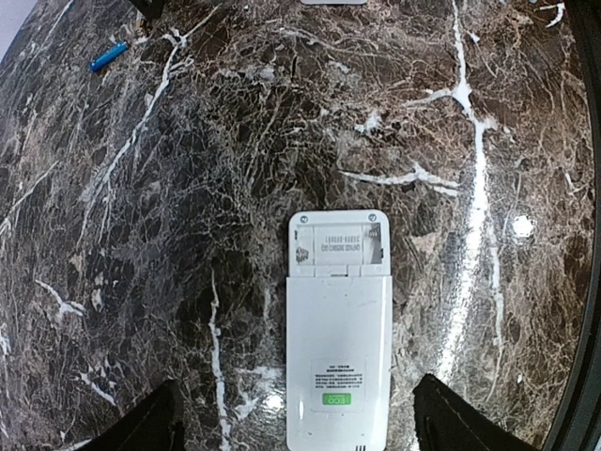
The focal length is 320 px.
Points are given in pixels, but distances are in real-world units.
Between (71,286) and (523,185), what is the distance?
32.7 cm

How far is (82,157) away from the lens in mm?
225

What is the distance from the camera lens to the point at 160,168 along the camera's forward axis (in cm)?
20.7

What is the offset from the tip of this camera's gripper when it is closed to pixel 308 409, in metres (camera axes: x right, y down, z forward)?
(0.006, 0.042, 0.058)

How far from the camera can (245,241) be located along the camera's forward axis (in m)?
0.189

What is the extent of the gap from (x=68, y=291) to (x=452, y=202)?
0.279m

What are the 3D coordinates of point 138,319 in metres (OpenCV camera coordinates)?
(-0.103, 0.062, 0.193)

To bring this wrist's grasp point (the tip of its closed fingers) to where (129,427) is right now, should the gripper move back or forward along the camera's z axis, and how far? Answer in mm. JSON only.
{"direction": "back", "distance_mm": 30}

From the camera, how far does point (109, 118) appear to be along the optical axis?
0.225m

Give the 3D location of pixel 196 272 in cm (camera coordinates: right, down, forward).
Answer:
(-5.9, 2.8, 19.1)

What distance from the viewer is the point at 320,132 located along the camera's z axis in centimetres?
19.1

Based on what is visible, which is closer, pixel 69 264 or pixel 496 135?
pixel 496 135

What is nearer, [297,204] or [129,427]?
[129,427]

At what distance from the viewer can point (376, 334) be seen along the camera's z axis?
151 millimetres

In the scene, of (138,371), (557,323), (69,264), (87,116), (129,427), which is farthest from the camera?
(87,116)

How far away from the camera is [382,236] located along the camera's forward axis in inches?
6.44

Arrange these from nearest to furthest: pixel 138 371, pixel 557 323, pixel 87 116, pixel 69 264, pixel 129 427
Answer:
pixel 129 427, pixel 557 323, pixel 138 371, pixel 69 264, pixel 87 116

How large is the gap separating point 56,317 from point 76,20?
1.091ft

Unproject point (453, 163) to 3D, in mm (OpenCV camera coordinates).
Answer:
(96, -38, 175)

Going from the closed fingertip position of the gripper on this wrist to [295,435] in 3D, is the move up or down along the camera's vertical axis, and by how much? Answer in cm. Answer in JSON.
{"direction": "down", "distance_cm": 5.9}

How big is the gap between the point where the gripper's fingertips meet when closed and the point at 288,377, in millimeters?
68

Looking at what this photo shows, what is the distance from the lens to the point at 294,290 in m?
0.163

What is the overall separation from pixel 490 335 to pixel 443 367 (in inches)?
1.32

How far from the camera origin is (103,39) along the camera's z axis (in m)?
0.248

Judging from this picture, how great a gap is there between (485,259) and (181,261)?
18.4cm

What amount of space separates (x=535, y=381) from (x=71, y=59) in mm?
484
